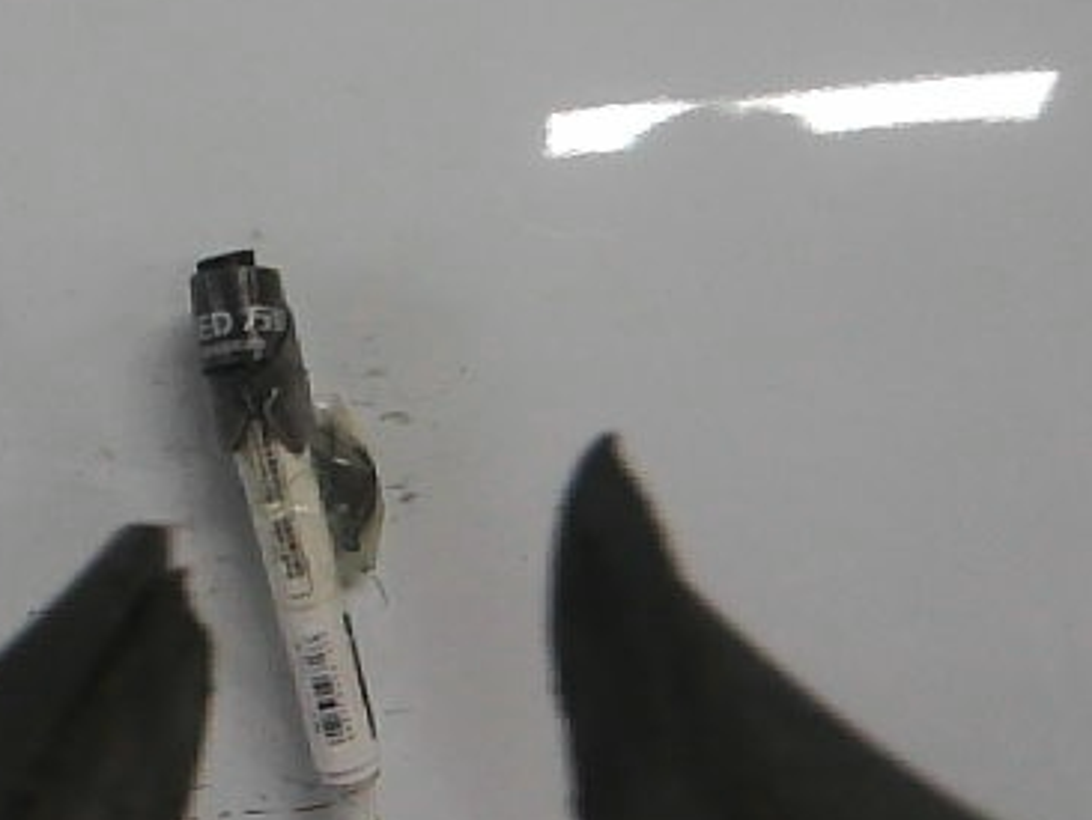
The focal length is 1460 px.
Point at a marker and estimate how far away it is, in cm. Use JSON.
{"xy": [275, 442], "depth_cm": 30.5}
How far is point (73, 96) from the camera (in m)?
0.33
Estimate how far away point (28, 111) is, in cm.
33.1
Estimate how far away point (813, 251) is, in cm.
32.6
